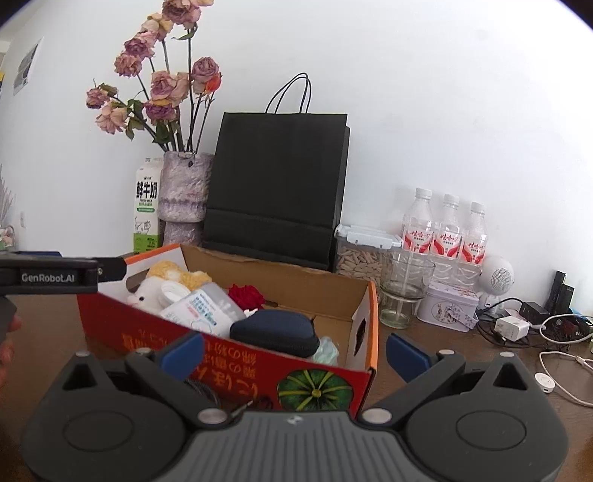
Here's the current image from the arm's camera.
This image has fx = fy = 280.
Looking at this photo, what's the depth of the spot at [361, 84]? Answer in a sentence.
I'd say 528 mm.
Depth-wise, the spot at [289, 92] or the spot at [481, 249]: which comes first? Answer in a sentence.
That would be the spot at [481, 249].
what is distance of the spot at [290, 387] to the camera
Tell me briefly.
Approximately 193 mm.
Camera distance of the spot at [390, 205]? Answer in a sentence.
The camera is 554 mm from the spot at [390, 205].
